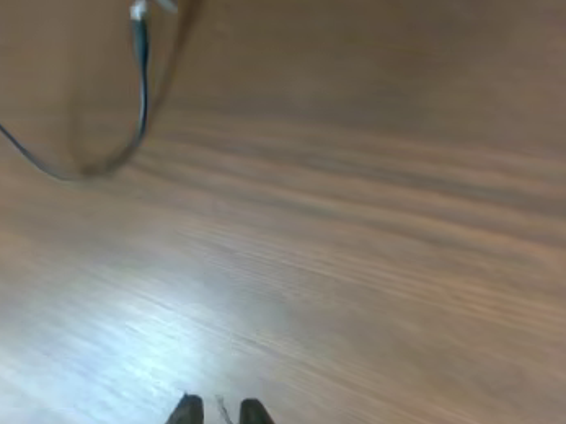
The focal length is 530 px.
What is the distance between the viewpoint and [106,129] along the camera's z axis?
0.31 meters

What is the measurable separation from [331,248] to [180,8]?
0.15m

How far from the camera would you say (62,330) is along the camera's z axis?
0.34 meters

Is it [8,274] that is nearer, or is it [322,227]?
[322,227]

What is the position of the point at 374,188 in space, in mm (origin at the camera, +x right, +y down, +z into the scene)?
(36, -9, 218)

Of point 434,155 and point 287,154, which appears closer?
point 434,155

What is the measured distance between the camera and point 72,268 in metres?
0.34

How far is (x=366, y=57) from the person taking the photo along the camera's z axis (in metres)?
0.22

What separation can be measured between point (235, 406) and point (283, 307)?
0.06m

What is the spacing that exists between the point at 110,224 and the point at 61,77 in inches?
4.20

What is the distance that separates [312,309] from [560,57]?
13.2 cm

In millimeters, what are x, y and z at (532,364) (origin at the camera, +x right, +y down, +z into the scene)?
(84, 52, 188)

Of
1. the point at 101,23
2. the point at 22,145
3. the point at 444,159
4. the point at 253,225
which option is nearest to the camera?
the point at 444,159

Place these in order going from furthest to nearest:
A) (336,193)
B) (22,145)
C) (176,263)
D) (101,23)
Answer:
1. (22,145)
2. (101,23)
3. (176,263)
4. (336,193)

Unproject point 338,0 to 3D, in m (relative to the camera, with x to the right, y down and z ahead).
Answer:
(0.022, -0.087, 0.225)

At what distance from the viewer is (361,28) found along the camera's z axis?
22.0cm

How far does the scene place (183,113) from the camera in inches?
10.82

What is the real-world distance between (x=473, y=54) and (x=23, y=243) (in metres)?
0.32

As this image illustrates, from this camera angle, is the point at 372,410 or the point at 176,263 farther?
the point at 176,263

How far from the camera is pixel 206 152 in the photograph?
26.7cm

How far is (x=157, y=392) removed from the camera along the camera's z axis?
11.55 inches

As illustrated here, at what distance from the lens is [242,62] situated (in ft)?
0.83

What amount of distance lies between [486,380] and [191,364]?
148 millimetres
